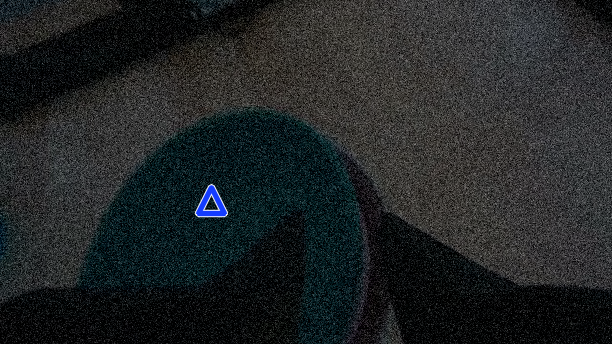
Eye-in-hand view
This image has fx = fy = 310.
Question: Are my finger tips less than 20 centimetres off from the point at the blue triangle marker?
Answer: Yes.

